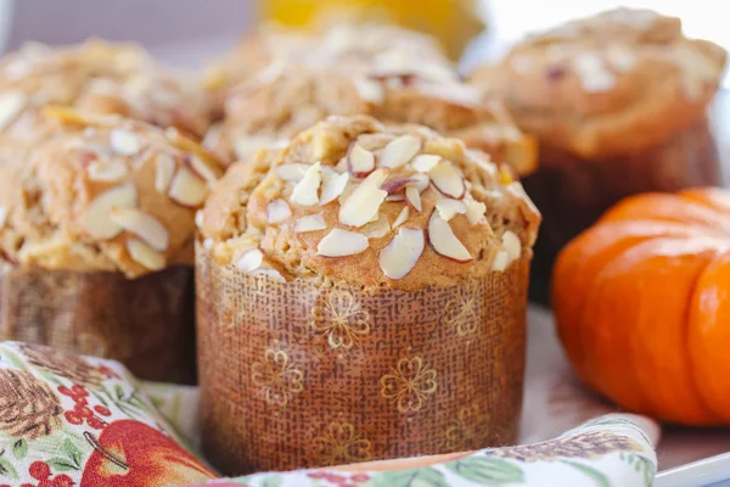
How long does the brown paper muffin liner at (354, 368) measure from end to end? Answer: 69 millimetres
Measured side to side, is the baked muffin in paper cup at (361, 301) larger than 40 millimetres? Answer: yes
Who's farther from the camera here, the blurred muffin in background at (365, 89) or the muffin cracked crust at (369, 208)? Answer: the blurred muffin in background
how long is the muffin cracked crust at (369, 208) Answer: 70 millimetres
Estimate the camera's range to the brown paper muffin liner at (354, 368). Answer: 275 millimetres
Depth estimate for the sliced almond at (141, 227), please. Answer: 308 millimetres
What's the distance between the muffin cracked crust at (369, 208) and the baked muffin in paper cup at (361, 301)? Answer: 19 millimetres
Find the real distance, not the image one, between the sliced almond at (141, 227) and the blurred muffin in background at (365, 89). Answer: 71 millimetres
